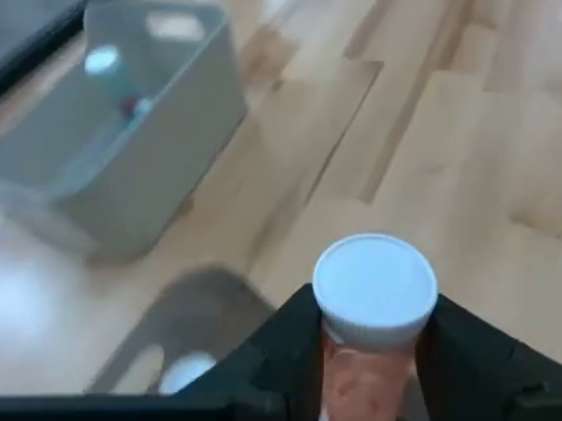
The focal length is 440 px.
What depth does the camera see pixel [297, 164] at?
13.4 inches
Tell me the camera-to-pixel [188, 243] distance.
12.5 inches
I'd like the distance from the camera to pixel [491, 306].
9.4 inches
